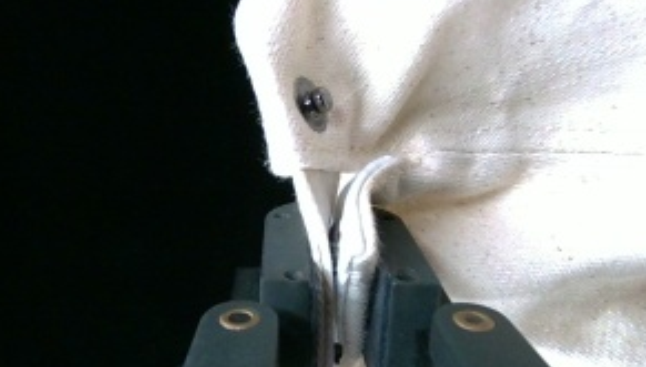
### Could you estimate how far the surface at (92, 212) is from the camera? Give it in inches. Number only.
40.2

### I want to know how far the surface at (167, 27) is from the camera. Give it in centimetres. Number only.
107.2

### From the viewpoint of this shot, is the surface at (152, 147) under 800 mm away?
No

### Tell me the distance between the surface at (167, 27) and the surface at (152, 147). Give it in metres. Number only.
0.268

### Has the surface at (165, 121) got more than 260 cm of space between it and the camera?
No

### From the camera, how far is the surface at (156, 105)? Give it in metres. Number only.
1.075

